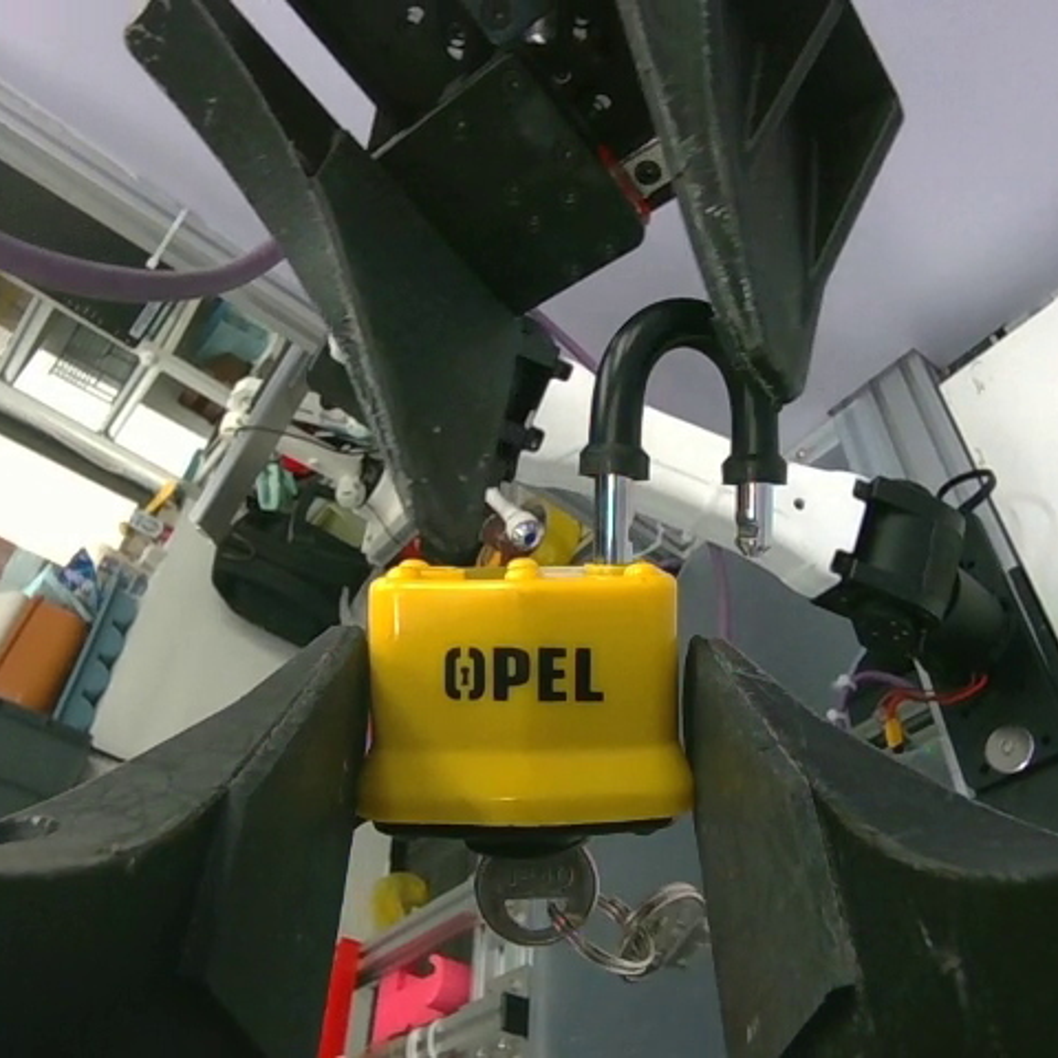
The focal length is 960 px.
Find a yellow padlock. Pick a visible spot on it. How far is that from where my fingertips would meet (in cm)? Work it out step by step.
Where the fingertips would meet: at (526, 645), depth ≈ 14.9 cm
Yellow padlock: at (523, 651), depth ≈ 13.3 cm
Forward = object depth - fingertip depth = 13.3 - 14.9 = -1.6 cm
Right of the fingertips ≈ 0.0 cm
Down from the fingertips ≈ -0.1 cm
Straight-line distance = sqrt(forward^2 + right^2 + down^2) = sqrt((-1.6)^2 + 0.0^2 + (-0.1)^2) = 1.6 cm
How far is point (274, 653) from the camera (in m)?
2.67
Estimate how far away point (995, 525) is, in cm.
65.8
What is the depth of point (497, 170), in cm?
20.6
